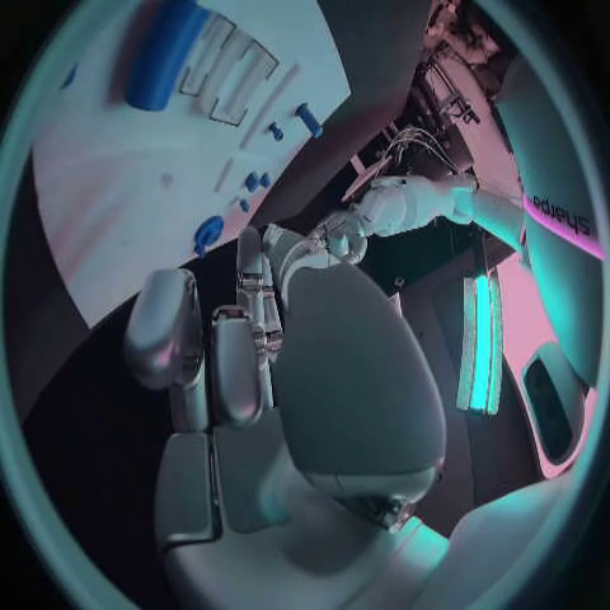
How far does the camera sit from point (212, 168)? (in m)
roughly 0.173 metres
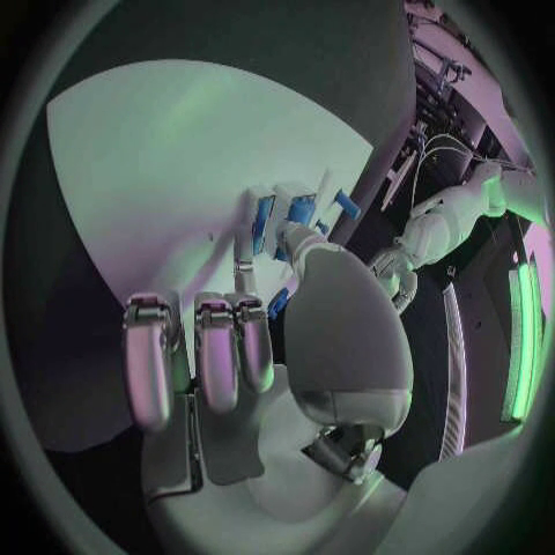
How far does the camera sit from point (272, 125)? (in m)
roughly 0.089 metres
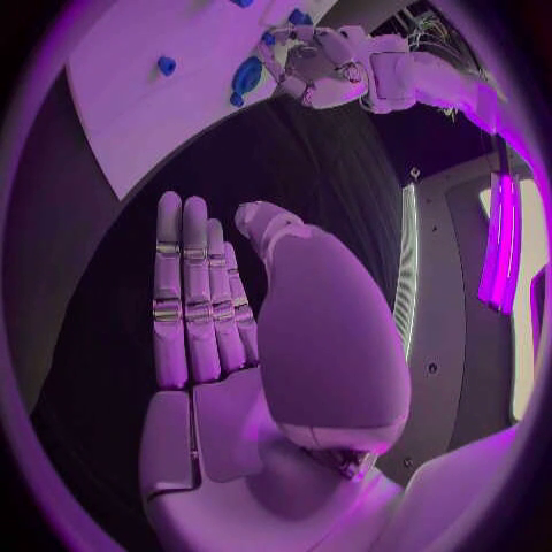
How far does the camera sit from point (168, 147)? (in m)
roughly 0.177 metres
